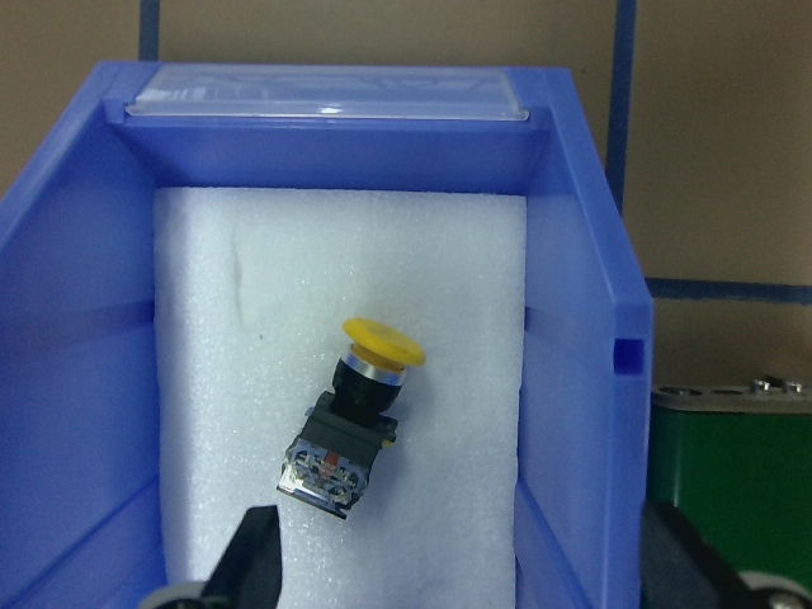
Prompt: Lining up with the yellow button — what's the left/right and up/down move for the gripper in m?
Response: left: 0.026 m, then up: 0.035 m

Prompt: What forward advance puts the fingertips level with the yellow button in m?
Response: roughly 0.083 m

